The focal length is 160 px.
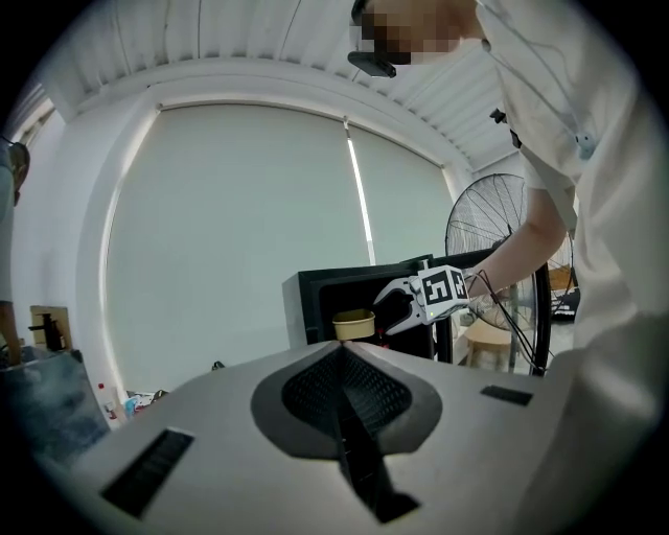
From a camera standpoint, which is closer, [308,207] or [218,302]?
[218,302]

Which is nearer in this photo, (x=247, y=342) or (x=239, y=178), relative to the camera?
(x=247, y=342)

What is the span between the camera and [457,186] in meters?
1.779

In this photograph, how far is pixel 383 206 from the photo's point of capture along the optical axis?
123.4 centimetres

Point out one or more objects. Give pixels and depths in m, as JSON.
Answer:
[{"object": "container", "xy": [354, 325], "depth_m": 0.371}]

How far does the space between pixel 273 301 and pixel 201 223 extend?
594 millimetres

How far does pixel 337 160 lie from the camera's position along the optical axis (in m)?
1.116

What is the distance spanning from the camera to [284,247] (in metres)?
0.877

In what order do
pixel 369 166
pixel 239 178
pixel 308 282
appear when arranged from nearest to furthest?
pixel 308 282, pixel 239 178, pixel 369 166

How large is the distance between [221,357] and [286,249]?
2.290 feet

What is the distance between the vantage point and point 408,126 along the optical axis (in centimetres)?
137.6

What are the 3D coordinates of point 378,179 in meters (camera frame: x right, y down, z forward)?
(0.371, -0.766, 1.267)

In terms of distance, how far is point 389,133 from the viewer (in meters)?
1.392

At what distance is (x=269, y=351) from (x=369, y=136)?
6.576ft

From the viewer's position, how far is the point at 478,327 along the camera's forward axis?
41.65 inches

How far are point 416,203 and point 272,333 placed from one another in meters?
1.676

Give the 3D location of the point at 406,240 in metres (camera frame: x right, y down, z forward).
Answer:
(0.599, -0.217, 1.294)

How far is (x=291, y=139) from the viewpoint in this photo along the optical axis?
976 mm
